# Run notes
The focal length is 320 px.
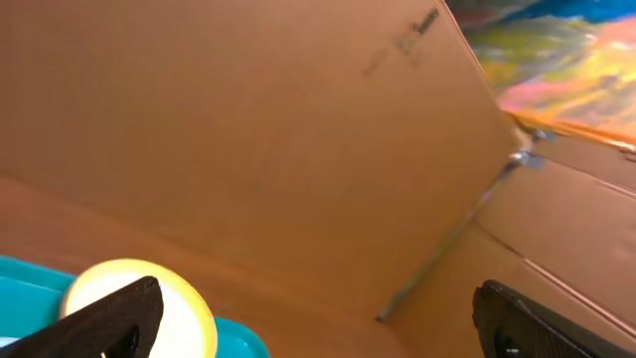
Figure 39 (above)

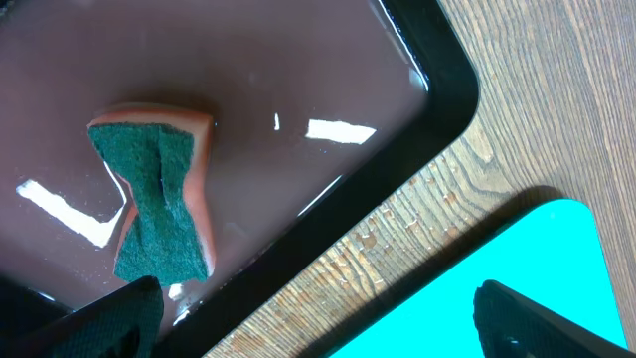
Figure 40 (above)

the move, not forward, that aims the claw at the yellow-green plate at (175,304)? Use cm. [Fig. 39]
For the TCP to aim directly at the yellow-green plate at (175,304), the required in-plane correction is 20.2cm to the left and 28.5cm down.

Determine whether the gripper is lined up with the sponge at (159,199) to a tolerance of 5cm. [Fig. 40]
no

